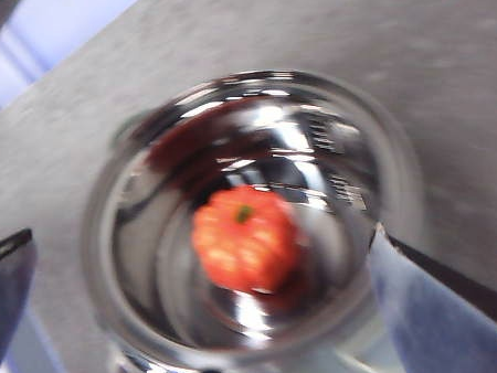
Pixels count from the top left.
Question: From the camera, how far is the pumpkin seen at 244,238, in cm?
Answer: Close to 35.0 centimetres.

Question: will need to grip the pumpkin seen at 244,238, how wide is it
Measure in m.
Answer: Something like 0.074 metres.

